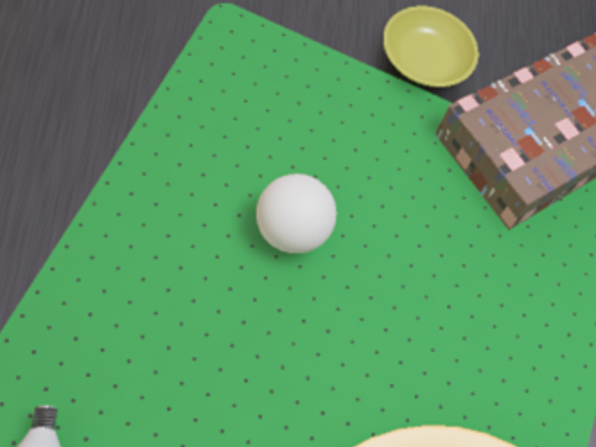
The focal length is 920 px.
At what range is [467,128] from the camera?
2.225ft

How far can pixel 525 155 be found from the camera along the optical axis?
67.4 centimetres

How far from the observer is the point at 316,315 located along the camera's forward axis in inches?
25.23

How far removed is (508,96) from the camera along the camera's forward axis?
2.286 ft

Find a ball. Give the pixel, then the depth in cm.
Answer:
(297, 214), 61.6 cm

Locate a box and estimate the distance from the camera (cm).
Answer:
(557,124), 69.1 cm

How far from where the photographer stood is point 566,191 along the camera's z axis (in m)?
0.696

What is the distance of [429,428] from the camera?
0.597m
